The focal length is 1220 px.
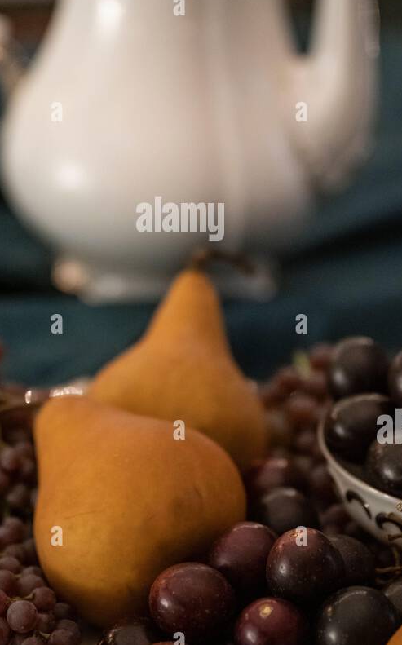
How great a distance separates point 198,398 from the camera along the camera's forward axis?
17.3 inches

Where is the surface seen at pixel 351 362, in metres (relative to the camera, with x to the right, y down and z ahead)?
(0.05, 0.01, 0.43)

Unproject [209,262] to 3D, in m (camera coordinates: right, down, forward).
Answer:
(0.00, -0.03, 0.68)

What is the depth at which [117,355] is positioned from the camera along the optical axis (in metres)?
0.61

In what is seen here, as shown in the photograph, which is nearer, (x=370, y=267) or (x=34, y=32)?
(x=370, y=267)

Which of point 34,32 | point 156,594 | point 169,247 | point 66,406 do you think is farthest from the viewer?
point 34,32

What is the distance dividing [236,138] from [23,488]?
0.91ft

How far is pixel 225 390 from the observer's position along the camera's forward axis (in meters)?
0.45

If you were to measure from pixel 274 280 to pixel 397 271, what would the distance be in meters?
0.07

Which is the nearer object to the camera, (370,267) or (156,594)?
(156,594)

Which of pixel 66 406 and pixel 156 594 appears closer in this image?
pixel 156 594

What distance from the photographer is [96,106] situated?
65 centimetres

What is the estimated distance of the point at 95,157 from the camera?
644mm

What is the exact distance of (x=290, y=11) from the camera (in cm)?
133

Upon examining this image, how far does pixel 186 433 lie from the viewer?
0.40m

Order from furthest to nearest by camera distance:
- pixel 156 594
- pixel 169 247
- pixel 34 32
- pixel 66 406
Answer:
1. pixel 34 32
2. pixel 169 247
3. pixel 66 406
4. pixel 156 594

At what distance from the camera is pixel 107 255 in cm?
66

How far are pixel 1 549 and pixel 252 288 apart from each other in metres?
0.30

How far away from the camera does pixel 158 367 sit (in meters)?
0.45

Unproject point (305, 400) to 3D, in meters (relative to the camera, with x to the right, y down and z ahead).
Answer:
(0.04, 0.03, 0.49)

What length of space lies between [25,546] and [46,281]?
0.31m

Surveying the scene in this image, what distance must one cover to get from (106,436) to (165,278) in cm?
29

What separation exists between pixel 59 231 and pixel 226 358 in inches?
9.0
